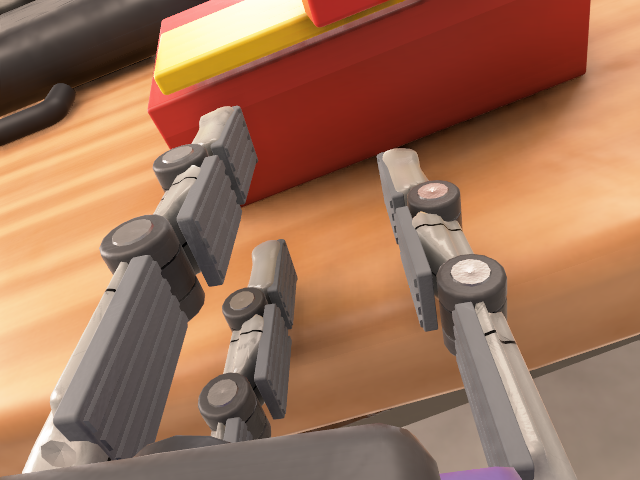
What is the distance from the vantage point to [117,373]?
0.235 feet

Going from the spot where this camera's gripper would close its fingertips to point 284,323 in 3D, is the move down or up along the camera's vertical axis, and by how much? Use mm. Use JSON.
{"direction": "down", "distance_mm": 34}

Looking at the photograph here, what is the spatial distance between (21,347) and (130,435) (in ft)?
0.654

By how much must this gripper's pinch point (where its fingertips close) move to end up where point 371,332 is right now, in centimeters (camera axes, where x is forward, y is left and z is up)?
(2.9, -1.8, -4.2)

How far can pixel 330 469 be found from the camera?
23mm

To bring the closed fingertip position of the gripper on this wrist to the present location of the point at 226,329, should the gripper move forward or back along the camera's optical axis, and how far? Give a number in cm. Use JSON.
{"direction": "forward", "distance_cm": 4.4}

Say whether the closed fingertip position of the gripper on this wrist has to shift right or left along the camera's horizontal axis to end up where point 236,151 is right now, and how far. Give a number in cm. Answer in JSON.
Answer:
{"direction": "left", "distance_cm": 2.7}

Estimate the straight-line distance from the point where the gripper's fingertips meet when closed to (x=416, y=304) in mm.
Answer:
48

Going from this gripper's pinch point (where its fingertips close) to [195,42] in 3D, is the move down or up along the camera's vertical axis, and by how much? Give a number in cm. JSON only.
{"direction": "up", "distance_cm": 7.1}

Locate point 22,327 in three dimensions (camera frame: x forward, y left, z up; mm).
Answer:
(243, 153, -45)

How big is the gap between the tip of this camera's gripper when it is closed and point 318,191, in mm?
100

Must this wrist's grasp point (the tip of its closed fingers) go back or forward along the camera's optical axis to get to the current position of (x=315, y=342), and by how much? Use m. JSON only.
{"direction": "forward", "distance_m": 0.031}

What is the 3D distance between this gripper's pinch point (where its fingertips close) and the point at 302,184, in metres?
0.111

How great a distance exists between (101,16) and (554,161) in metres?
0.489

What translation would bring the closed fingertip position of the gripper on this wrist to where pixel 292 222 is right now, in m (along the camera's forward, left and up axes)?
(0.085, 0.016, 0.003)

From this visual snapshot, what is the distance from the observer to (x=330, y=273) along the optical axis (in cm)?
20.4

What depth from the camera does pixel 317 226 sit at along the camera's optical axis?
0.231 meters

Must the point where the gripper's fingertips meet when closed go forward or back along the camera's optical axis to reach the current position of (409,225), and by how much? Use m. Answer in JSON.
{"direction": "back", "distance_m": 0.029}

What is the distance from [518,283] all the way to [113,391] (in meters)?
0.149

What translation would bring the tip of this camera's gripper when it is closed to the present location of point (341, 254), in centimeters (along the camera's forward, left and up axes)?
(5.7, -0.7, -1.3)
